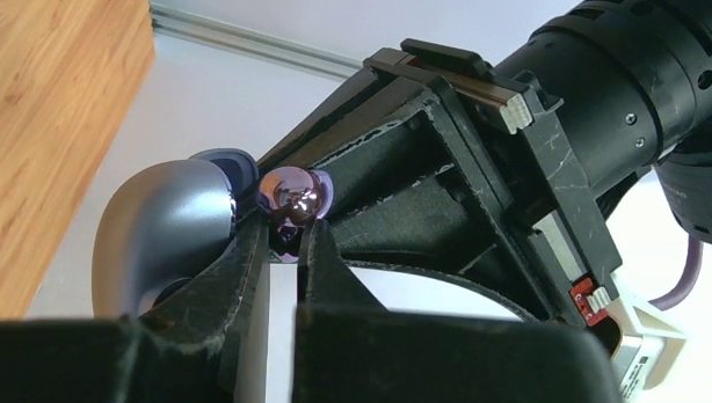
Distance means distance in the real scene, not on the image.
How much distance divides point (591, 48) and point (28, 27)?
44.3 centimetres

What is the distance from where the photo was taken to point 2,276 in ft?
1.55

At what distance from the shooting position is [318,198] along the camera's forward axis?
13.8 cm

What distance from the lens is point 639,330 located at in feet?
0.62

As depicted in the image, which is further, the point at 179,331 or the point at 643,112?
the point at 643,112

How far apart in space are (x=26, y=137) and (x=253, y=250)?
450mm

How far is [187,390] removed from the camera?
0.05m

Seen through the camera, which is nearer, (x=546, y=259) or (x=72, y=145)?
(x=546, y=259)

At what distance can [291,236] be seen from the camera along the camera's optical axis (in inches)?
5.10

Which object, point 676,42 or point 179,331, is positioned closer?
point 179,331

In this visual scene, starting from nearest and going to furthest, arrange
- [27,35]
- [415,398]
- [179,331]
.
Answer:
[415,398] → [179,331] → [27,35]

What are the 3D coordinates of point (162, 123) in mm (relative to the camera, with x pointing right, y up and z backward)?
(-287, 116, -706)

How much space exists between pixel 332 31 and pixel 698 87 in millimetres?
658

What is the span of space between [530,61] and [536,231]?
55 millimetres

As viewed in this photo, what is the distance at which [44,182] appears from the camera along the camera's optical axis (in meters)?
0.51

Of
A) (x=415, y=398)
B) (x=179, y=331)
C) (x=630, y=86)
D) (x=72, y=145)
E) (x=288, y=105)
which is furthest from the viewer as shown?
(x=288, y=105)

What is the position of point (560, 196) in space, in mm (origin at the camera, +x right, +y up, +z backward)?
(57, 2, -147)

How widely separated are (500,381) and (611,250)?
14.6 centimetres

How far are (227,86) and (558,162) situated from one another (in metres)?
0.69

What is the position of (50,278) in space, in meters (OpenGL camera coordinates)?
(-0.373, -0.095, -0.571)

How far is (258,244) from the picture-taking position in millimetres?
117

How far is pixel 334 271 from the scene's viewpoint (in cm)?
10.0

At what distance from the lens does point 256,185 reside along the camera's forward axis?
14.5 centimetres
